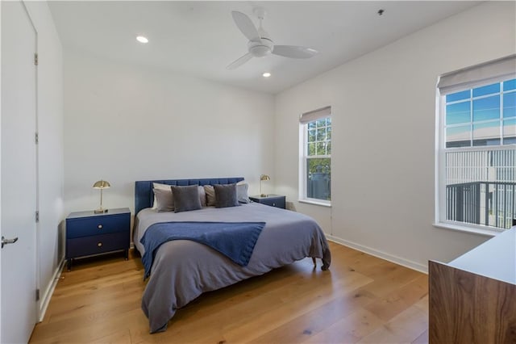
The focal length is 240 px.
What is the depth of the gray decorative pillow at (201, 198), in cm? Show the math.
Edges: (200, 185), (204, 207)
Real span: about 34.4 cm
Span in pixels = sqrt((204 - 200)^2 + (207 - 185)^2) = 22 px
Depth = focal length * real span / span in pixels = 240 * 34.4 / 22 = 375.3 cm
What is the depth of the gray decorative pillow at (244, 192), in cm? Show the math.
Edges: (241, 181), (244, 203)
Real span: about 38.3 cm
Span in pixels = sqrt((244 - 241)^2 + (203 - 181)^2) = 22 px
Depth = focal length * real span / span in pixels = 240 * 38.3 / 22 = 417.8 cm
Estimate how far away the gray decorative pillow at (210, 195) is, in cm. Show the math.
Edges: (208, 184), (212, 206)
Real span: about 35.0 cm
Span in pixels = sqrt((212 - 208)^2 + (206 - 184)^2) = 22 px
Depth = focal length * real span / span in pixels = 240 * 35.0 / 22 = 381.8 cm
